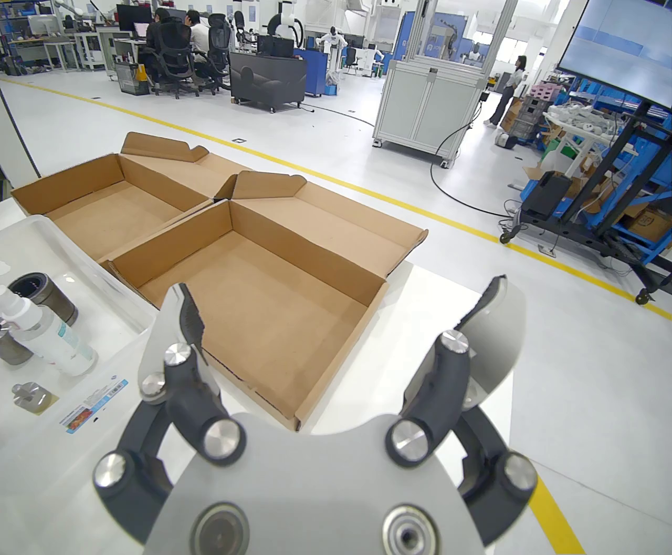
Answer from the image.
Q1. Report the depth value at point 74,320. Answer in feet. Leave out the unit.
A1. 1.1

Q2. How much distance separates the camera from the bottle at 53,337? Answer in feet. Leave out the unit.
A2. 0.8

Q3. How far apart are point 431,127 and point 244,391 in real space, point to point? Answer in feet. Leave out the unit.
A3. 10.1

